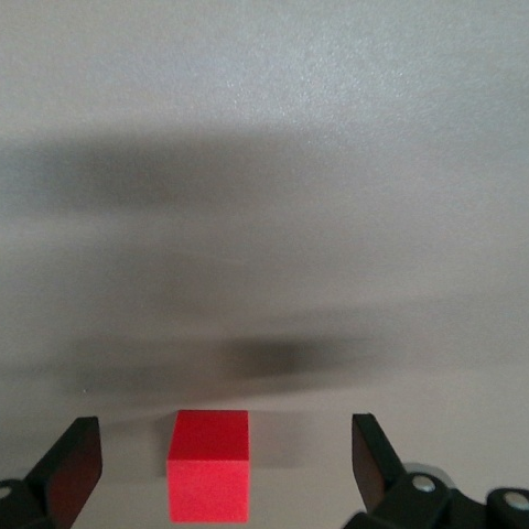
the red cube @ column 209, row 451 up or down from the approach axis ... down
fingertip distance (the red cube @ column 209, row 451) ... 3.3 cm
